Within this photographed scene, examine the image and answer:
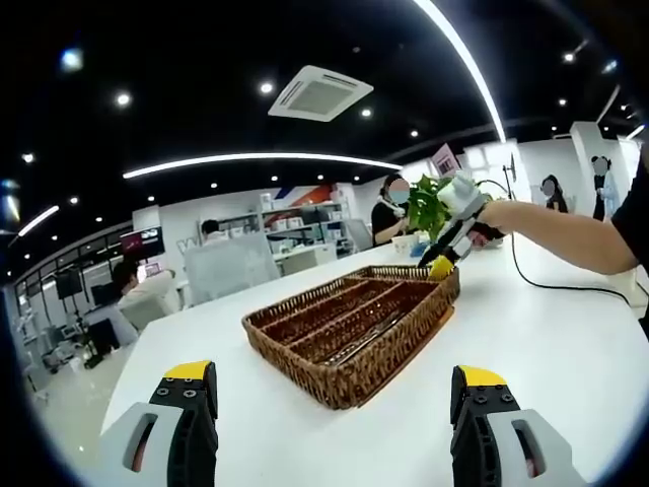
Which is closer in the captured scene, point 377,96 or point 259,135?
point 377,96

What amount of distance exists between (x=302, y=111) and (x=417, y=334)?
279.1 centimetres

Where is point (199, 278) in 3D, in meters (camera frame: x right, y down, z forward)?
(-0.651, 0.066, 0.863)

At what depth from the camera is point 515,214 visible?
26.3cm

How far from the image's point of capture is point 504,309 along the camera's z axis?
256 millimetres

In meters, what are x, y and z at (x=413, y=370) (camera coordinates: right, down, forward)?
(0.082, 0.115, 0.203)

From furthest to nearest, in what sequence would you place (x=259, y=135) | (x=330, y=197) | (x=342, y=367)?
(x=330, y=197) > (x=259, y=135) > (x=342, y=367)

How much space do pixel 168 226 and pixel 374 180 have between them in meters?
5.49

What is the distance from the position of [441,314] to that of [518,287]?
19.0cm

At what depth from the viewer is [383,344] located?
20.4 centimetres

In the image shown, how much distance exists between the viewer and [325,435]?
0.448 feet

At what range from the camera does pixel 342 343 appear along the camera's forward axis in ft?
0.93

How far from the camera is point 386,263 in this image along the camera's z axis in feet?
2.73

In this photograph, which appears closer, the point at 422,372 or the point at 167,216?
the point at 422,372

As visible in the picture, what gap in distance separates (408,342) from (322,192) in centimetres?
607.5

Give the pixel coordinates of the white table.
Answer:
(568, 345)

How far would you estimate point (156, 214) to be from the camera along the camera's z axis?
3594 millimetres

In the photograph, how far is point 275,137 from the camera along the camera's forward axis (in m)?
3.05
